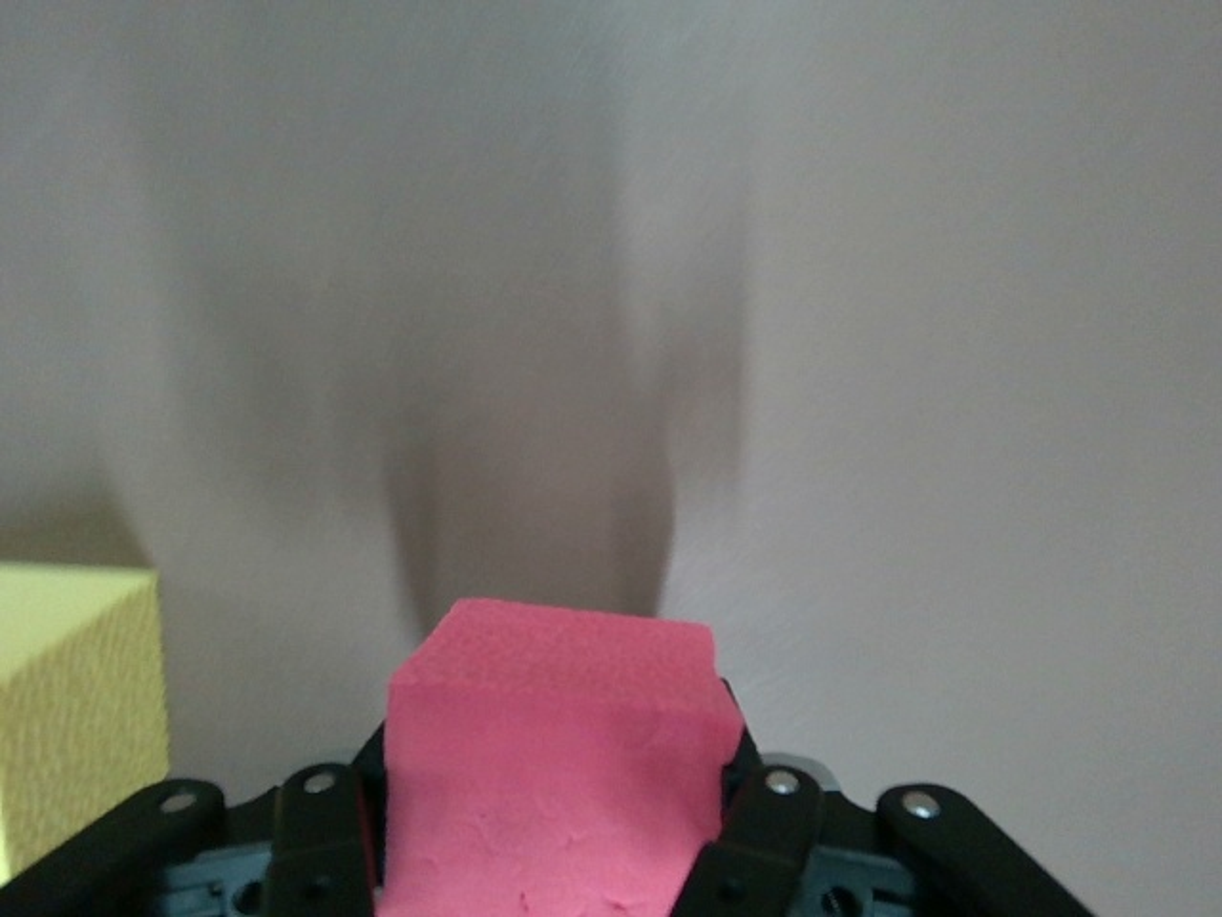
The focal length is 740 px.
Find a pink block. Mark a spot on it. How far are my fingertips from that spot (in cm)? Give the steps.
Where the fingertips would meet: pixel (570, 746), depth ~ 16.4 cm
Pink block: pixel (562, 740), depth ~ 11.9 cm
Ahead = object depth - fingertip depth = 11.9 - 16.4 = -4.5 cm
Right of the fingertips ~ 0.1 cm
Down from the fingertips ~ -1.8 cm
Distance = sqrt(ahead**2 + right**2 + down**2) = sqrt((-4.5)**2 + 0.1**2 + (-1.8)**2) = 4.8 cm
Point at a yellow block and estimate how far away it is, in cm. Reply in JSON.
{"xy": [83, 679], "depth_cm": 16.7}
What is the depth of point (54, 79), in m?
0.168
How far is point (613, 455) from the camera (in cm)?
19.6
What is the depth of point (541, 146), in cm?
17.7
